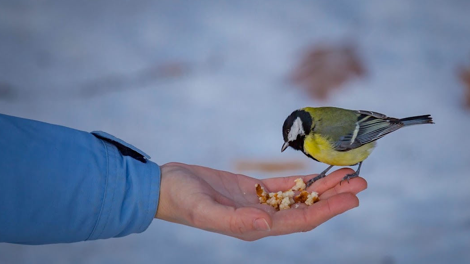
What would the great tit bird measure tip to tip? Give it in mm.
148

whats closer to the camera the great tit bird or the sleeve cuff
sleeve cuff

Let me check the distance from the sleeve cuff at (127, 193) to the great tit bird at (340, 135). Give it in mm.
236

